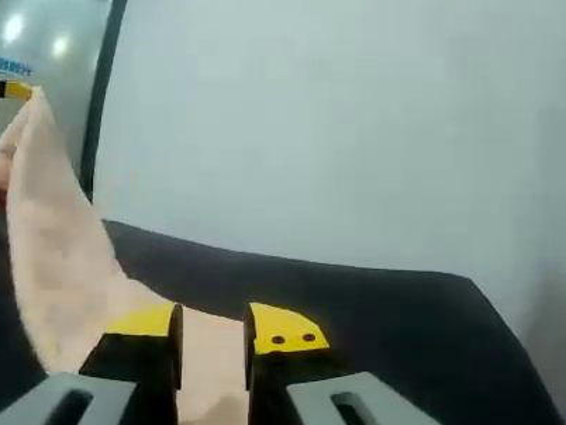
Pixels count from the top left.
Straight-line distance, point x=411, y=277 to point x=144, y=65 in m? Return JSON. -> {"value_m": 1.118}
depth from camera for point x=251, y=4
Use m. Return JSON. -> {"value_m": 0.718}
For this image, determine the depth of point x=431, y=27. Use m. Return JSON. -> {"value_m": 0.507}
